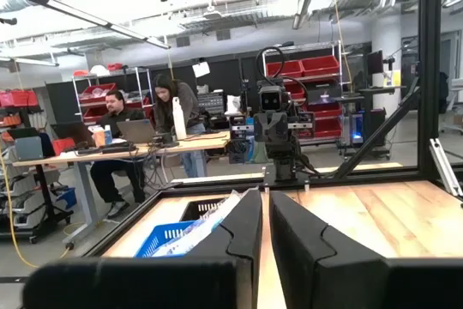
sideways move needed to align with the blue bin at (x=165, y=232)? Should be 5.7 in left.
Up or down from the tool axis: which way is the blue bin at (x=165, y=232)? It's down in the gripper's frame.
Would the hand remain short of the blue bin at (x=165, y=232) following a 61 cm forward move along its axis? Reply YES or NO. NO
